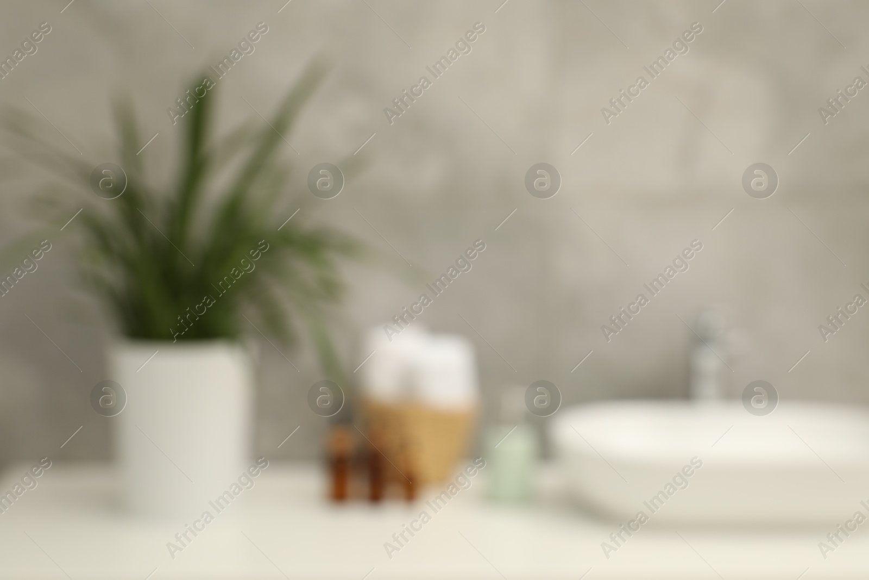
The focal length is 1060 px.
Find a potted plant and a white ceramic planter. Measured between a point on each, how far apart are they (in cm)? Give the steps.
Potted plant: pixel (195, 292), depth ≈ 122.1 cm
White ceramic planter: pixel (182, 423), depth ≈ 120.9 cm
Gap in the image plane ≈ 14.9 cm
Depth gap = 122.1 - 120.9 = 1.2 cm
Total distance = √(gap in the image plane² + depth gap²) = √(14.9² + 1.2²) = 14.9 cm
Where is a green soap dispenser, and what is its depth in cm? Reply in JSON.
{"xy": [511, 449], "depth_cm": 128.6}
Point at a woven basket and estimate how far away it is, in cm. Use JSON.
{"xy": [420, 439], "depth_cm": 131.5}
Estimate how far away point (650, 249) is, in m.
1.458
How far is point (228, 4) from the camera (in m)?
1.406
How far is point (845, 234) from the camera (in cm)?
146.8
